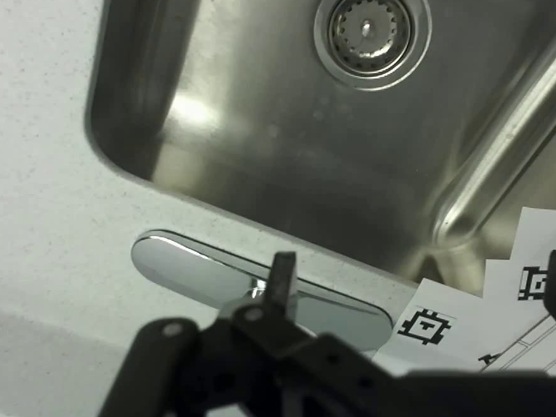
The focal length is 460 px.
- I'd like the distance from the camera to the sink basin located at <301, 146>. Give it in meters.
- 0.529 meters.
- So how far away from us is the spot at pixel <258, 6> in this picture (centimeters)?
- 46.0 centimeters.
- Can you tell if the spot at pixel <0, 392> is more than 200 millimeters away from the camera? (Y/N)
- Y.
